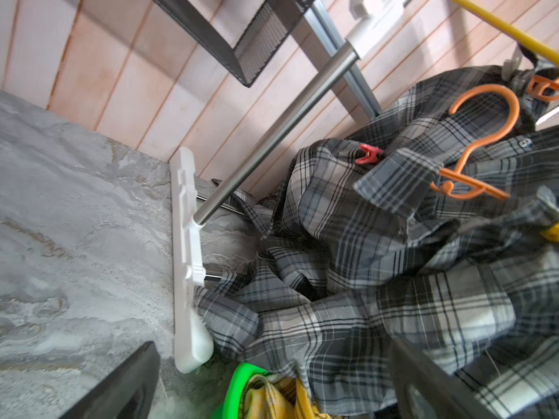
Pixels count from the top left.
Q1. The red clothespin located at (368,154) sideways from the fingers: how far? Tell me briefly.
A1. Roughly 0.138 m to the right.

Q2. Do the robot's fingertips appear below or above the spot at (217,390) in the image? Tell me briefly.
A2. The robot's fingertips appear above the spot at (217,390) in the image.

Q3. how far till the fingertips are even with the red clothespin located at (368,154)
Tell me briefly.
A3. The red clothespin located at (368,154) is 0.282 m ahead.

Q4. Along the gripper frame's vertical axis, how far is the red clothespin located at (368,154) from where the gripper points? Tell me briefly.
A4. Target offset 0.007 m up.

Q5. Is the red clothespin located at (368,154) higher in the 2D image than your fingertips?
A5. Yes.

